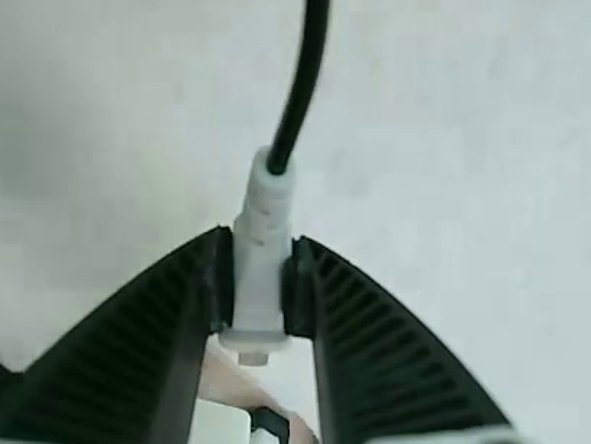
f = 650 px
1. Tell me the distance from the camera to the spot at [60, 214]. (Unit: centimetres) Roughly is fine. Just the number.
22
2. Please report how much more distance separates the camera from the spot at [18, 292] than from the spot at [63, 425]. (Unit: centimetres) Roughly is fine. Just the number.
15
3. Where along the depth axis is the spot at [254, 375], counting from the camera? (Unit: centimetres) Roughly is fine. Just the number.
25
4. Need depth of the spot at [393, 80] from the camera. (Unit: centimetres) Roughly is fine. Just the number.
20
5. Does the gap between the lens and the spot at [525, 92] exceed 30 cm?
no
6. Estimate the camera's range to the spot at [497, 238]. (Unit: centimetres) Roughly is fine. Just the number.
23
